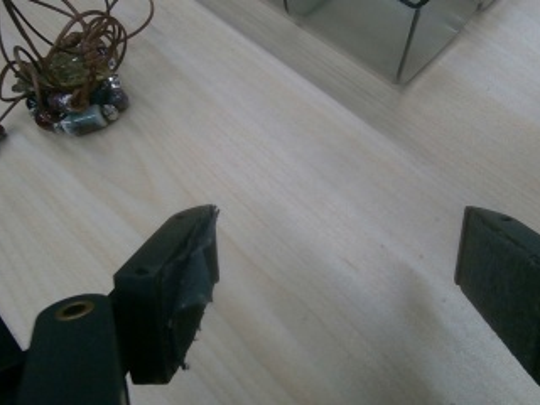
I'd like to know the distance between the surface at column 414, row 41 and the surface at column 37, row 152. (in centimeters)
15.3cm
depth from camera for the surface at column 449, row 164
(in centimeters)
13.5cm
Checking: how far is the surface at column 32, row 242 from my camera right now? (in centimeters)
14.3cm
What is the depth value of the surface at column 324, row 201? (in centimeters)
13.5cm
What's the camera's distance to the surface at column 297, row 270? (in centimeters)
12.7cm
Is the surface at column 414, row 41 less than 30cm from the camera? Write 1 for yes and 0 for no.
1
